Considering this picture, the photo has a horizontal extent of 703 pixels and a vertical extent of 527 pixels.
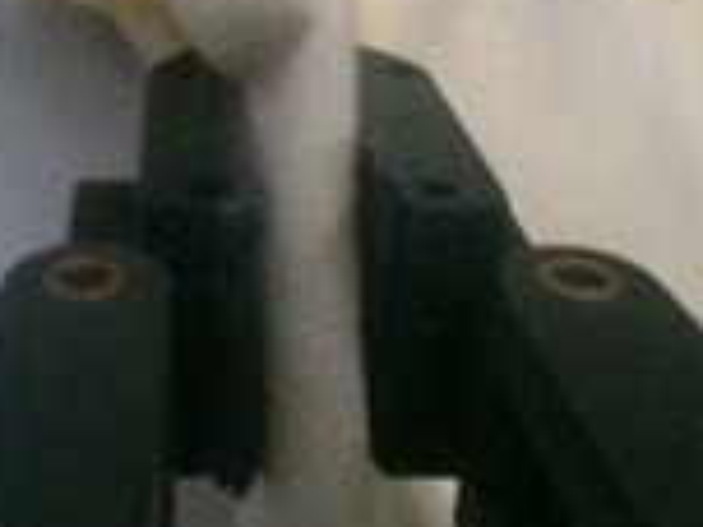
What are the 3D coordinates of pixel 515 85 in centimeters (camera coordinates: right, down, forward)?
(2.2, -2.5, 14.2)

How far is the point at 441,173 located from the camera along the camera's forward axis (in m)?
0.09

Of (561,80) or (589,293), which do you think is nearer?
(589,293)

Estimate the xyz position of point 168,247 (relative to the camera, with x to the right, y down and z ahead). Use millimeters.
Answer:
(-16, -1, 84)

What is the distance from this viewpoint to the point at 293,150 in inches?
3.86

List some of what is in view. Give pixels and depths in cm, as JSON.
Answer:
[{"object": "yellow cloth", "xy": [302, 247], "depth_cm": 9.6}]

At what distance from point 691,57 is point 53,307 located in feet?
0.36

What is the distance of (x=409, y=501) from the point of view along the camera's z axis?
0.317 ft

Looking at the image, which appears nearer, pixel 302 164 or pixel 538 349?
pixel 538 349

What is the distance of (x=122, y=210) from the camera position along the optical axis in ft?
0.30

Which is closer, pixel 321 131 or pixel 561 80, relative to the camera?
pixel 321 131

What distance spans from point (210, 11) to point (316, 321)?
0.03m

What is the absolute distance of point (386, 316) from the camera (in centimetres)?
8.9

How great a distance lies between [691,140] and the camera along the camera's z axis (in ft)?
0.47

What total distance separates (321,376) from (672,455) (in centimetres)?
3.6

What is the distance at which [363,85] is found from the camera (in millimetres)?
108

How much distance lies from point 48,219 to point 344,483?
53 millimetres

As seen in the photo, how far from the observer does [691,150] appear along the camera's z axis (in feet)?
0.47
